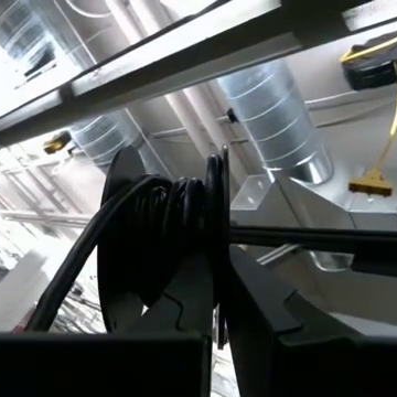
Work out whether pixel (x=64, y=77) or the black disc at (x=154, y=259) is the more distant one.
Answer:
pixel (x=64, y=77)
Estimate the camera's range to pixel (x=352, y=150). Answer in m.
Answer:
around 2.099 metres
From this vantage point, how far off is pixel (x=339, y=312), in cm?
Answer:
around 344.0 centimetres
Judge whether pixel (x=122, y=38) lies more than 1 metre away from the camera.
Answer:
yes
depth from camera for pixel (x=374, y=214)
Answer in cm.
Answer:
around 170.8 centimetres
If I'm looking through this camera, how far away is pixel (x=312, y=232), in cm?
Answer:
around 63.4 centimetres
